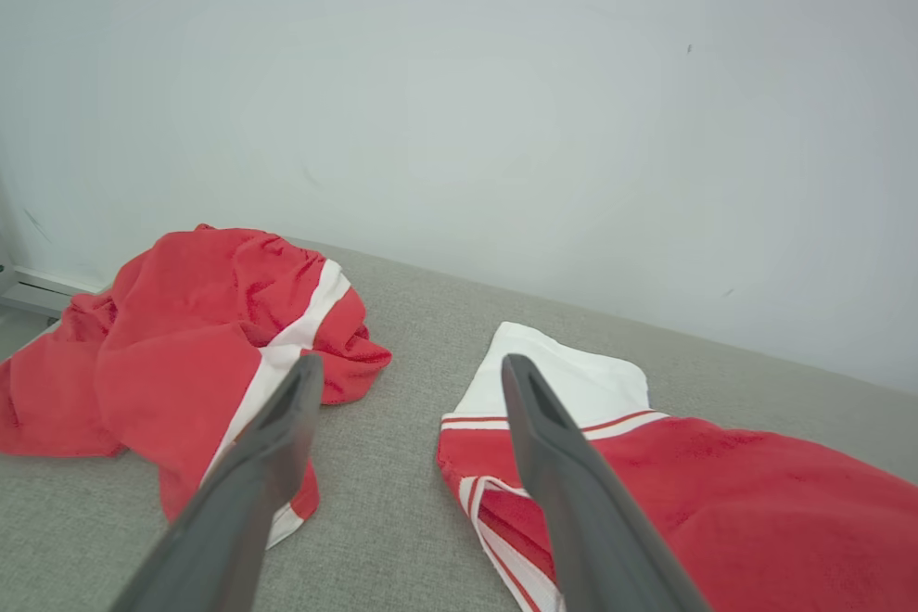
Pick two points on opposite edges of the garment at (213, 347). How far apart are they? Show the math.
True span ≈ 19.0 cm
Endpoints: (48, 455), (339, 266)
Span in the image = √((339 - 48)² + (455 - 266)²) = 347 px
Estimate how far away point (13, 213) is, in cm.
67.1
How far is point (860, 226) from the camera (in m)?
0.487
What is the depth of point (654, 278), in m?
0.561
